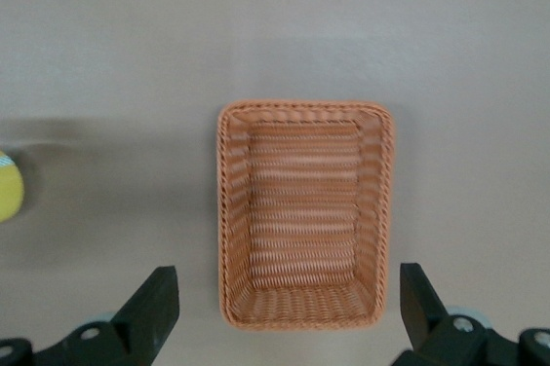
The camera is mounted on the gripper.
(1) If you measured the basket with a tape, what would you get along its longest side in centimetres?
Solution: 34.0 cm.
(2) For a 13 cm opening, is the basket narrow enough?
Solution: Nope.
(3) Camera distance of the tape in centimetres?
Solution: 53.2 cm.
